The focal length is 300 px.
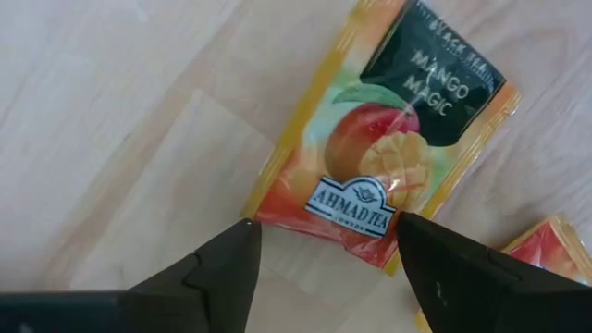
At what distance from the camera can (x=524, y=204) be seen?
3.71 inches

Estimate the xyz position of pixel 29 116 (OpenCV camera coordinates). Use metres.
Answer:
(-0.080, -0.016, 0.088)

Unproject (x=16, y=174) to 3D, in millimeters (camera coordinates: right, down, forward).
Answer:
(-88, 2, 92)

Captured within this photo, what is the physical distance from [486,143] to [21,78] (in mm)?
135

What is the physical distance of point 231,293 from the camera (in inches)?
2.95

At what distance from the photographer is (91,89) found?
86mm

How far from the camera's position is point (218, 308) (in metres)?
0.067

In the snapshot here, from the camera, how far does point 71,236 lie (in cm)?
9.7

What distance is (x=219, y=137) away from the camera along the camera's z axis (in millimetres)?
90

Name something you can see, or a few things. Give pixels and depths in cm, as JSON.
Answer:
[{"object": "orange-yellow mango tea sachet", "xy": [388, 139], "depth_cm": 8.1}]

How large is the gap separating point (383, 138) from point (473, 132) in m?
0.027

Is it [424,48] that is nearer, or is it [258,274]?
[424,48]

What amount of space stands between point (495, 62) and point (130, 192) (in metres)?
0.115

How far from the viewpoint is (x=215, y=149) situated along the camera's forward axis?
90 millimetres

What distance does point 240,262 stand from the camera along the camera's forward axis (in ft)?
0.261

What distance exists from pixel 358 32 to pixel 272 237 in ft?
0.211
